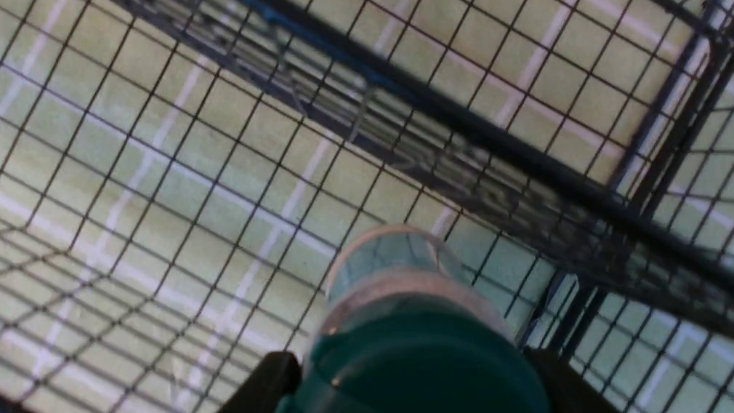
how far away is the spot at pixel (1,46) from the spot at pixel (148,105)
[centimetres] No need to be exact.
Answer:
5
Based on this photo, what's the distance between the spot at pixel (184,294) and the spot at pixel (564,293) (centimetres)? No need to be exact.
Answer:
14
Estimate the camera's range to the spot at pixel (148,105). [centimetres] No need to be exact.
Answer:
23
Where along the depth axis is the spot at pixel (1,46), counting from the camera (centimetres)? No need to be exact.
Answer:
22
Depth estimate for the spot at pixel (523,253), please. [centimetres] No need to be exact.
Answer:
24
So how far away from us is the spot at pixel (163,317) in this picture (centimetres)? No need to be exact.
Answer:
23
50 centimetres: is the spot at pixel (125,105) farther than that from the camera? Return a boolean.
Answer:
False
What's the depth of the spot at pixel (564,293) in this frame (centimetres)? No need to be exact.
Answer:
24
